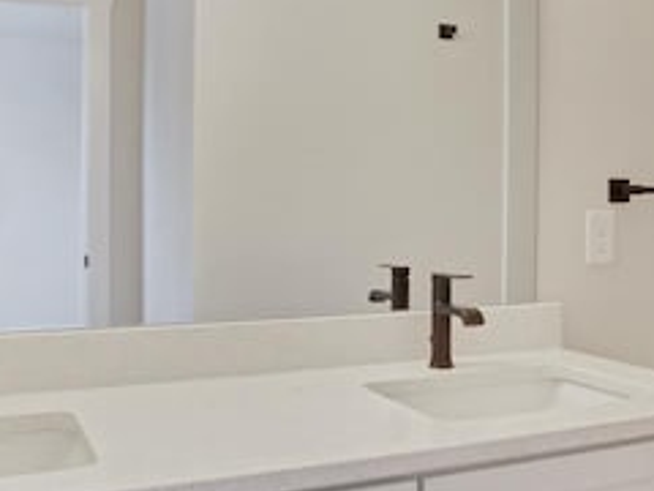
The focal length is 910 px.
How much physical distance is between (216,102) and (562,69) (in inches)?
30.4

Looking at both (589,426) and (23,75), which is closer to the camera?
(589,426)

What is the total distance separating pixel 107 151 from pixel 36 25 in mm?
241

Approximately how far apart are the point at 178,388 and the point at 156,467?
461mm

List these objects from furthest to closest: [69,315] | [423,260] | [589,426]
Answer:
[423,260] → [69,315] → [589,426]

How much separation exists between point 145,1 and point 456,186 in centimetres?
71

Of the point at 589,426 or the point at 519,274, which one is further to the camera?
the point at 519,274

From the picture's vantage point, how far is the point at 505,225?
1.89m

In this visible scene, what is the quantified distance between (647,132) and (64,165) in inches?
49.9

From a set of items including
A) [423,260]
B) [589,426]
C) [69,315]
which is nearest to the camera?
[589,426]

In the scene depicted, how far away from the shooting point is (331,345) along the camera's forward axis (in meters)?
1.73

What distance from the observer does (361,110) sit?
1762 mm

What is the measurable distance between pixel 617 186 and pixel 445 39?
52 centimetres

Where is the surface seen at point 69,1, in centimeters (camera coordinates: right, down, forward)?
(-44, -42, 156)

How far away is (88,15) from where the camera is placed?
1.57m

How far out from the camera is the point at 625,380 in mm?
1615

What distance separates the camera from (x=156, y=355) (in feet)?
5.22

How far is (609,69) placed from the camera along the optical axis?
1.98 m

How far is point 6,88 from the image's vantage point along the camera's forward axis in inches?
61.3

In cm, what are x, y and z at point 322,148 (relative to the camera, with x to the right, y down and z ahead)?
(-1, -19, 173)

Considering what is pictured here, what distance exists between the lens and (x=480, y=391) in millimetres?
1685

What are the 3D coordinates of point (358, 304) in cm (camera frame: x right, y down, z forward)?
(6, 11, 177)

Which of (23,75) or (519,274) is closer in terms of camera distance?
(23,75)
